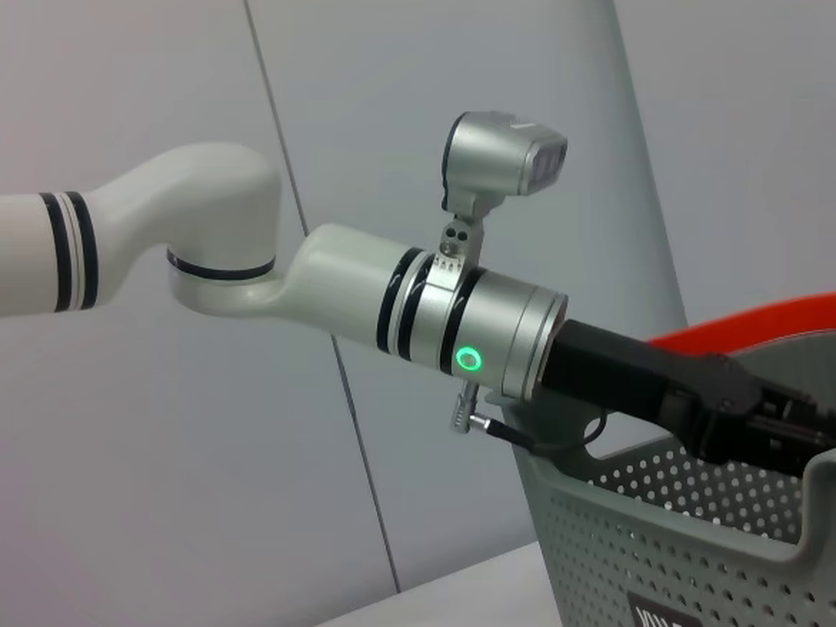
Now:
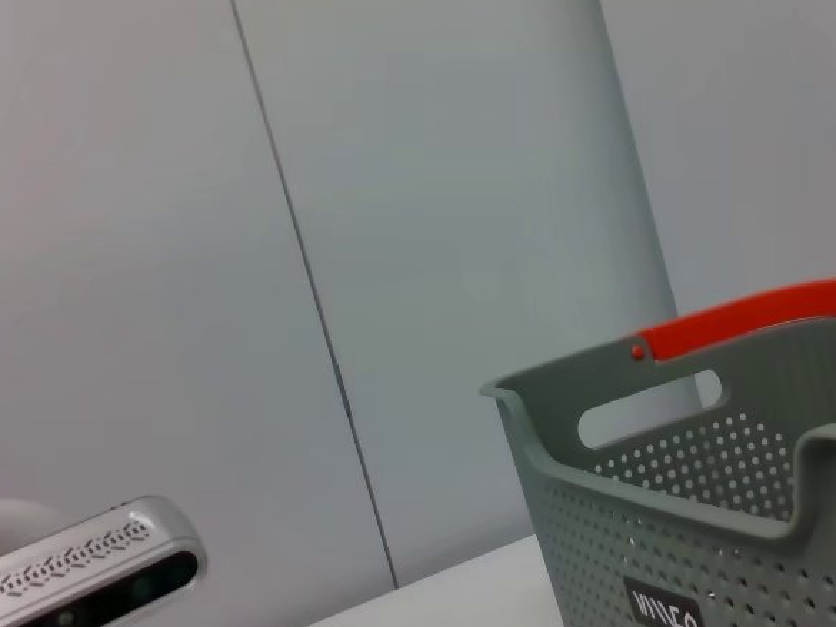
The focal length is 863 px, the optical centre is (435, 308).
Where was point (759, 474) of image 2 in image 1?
[766, 488]
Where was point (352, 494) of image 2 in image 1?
[355, 498]
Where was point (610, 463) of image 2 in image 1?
[616, 473]
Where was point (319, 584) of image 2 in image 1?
[321, 588]
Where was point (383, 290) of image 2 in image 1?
hidden
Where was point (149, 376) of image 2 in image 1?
[155, 376]
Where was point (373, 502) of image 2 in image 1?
[377, 505]
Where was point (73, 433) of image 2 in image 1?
[78, 432]
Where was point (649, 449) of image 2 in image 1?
[655, 460]
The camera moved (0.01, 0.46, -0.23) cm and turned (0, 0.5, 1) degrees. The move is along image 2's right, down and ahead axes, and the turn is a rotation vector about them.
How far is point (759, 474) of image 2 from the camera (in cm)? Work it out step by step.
Match in image 1: (766, 488)
Lens distortion: small
With the camera's turn undone = (766, 488) rotated by (0, -0.5, -1) degrees = (760, 482)
Disparity in y = 482 − 474 = 8 px, too small to triangulate
Depth by eye ≈ 59.3 cm
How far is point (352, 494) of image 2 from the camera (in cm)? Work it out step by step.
Match in image 1: (355, 498)
Lens distortion: small
With the camera's turn undone = (355, 498) rotated by (0, -0.5, -1) degrees = (351, 500)
Disparity in y = 500 − 494 = 6 px, too small to triangulate
Depth by eye ≈ 81.9 cm
